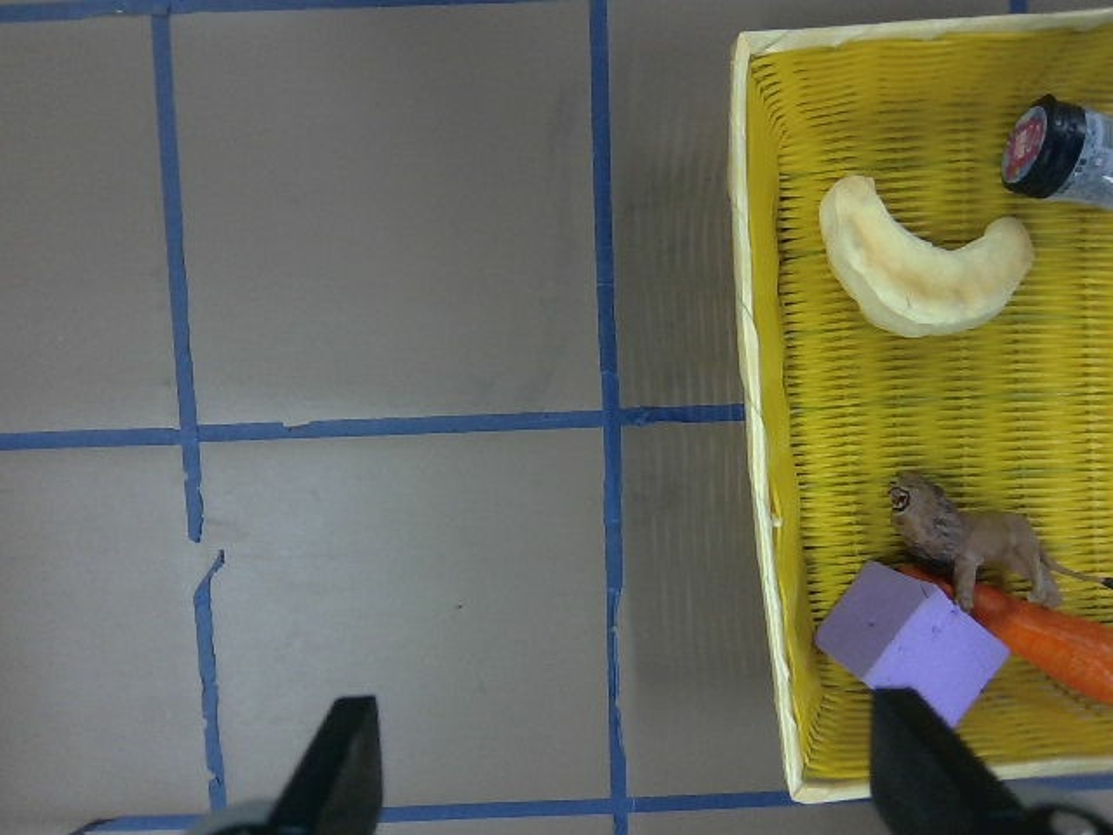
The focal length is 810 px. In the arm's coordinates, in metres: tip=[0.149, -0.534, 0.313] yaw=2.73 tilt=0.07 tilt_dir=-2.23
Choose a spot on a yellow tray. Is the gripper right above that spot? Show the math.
Yellow tray: at (999, 409)
Spot straight below the gripper: (577, 502)
Offset right in the picture ≈ 0.239 m
Offset up in the picture ≈ 0.049 m
Picture right, in the arm's axes = (cos(yaw), sin(yaw)) = (cos(2.73), sin(2.73)) = (-0.916, 0.400)
Picture up, in the arm's axes = (-sin(yaw), cos(yaw)) = (-0.400, -0.916)
Move = offset right × picture right + offset up × picture up = 0.239 × (-0.916, 0.400) + 0.049 × (-0.400, -0.916) = (-0.239, 0.051) m
Goal = tip + move = (0.149, -0.534) + (-0.239, 0.051) = (-0.090, -0.483) m
Distance to move = √((-0.239)² + 0.051²) = 0.244 m
Lined up (within 0.02 m)? 0.244 ≥ 0.02, so no
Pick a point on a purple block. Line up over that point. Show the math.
Purple block: at (894, 630)
Spot straight below the gripper: (577, 502)
Offset right in the picture ≈ 0.156 m
Offset up in the picture ≈ -0.060 m
Picture right, in the arm's axes = (cos(yaw), sin(yaw)) = (cos(2.73), sin(2.73)) = (-0.916, 0.400)
Picture up, in the arm's axes = (-sin(yaw), cos(yaw)) = (-0.400, -0.916)
Move = offset right × picture right + offset up × picture up = 0.156 × (-0.916, 0.400) + (-0.060) × (-0.400, -0.916) = (-0.119, 0.117) m
Goal = tip + move = (0.149, -0.534) + (-0.119, 0.117) = (0.030, -0.417) m
Distance to move = √((-0.119)² + 0.117²) = 0.167 m
Lined up already (within 0.02 m)? 0.167 ≥ 0.02, so no
